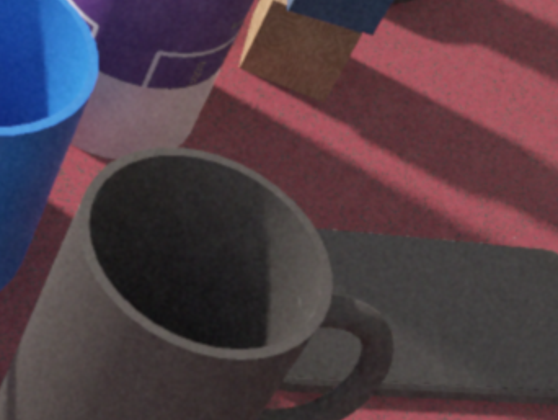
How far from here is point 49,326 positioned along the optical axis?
1.342 ft

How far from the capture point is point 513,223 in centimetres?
62.8

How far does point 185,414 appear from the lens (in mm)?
398

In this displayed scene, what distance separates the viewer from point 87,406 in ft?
1.330

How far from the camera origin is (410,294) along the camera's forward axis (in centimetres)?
56.3

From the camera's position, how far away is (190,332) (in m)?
0.479

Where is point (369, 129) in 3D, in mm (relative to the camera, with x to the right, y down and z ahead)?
(39, -35, 634)

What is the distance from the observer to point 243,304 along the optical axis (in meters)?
0.456

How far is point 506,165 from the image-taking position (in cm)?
65.3

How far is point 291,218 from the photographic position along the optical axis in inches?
16.89
